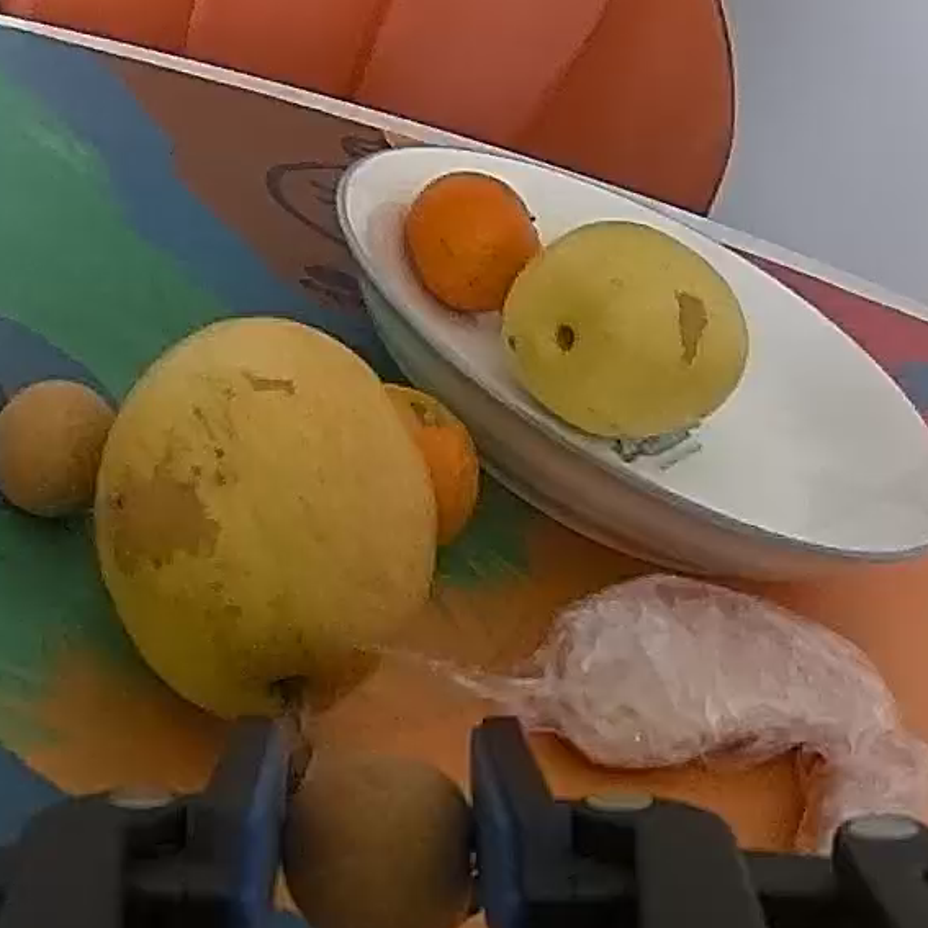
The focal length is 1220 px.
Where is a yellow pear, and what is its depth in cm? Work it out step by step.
Location: (624, 329)
Edge pixels: (538, 250), (706, 418)
Apparent span = √((706 − 538)² + (418 − 250)²) = 238 px
Real span ≈ 6.4 cm
Depth = focal length × real span / apparent span = 1220 × 6.4 / 238 = 32.8 cm
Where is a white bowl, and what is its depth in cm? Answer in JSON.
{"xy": [809, 482], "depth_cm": 36.3}
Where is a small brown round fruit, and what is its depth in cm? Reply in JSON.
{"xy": [383, 882], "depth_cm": 12.7}
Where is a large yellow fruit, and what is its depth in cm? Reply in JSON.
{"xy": [261, 514], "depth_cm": 18.9}
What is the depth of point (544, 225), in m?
0.407
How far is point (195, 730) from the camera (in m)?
0.212
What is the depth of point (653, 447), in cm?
35.3
